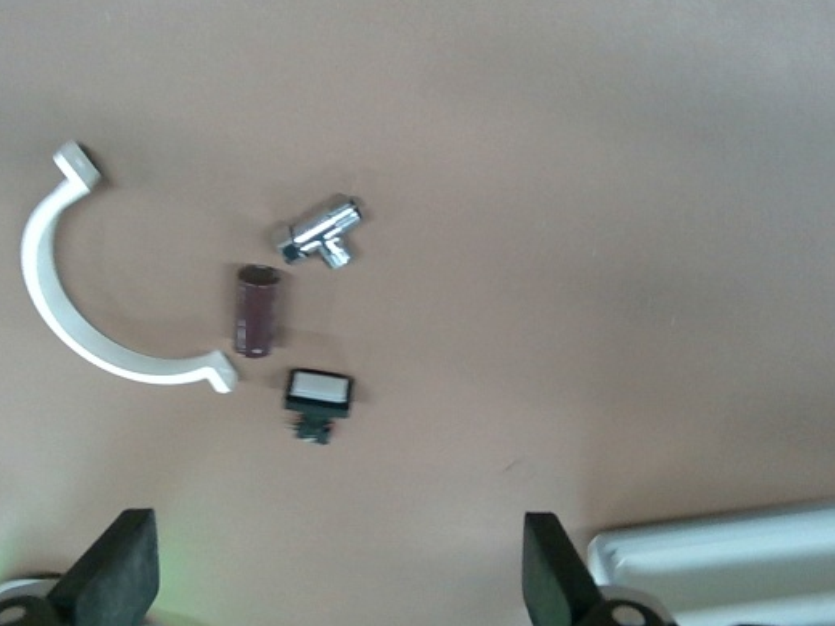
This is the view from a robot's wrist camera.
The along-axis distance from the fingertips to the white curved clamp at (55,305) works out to 11.1 inches.
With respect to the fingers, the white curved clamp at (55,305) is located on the left.
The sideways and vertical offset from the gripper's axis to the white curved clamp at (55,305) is 8.7 inches to the left and 1.7 inches up.
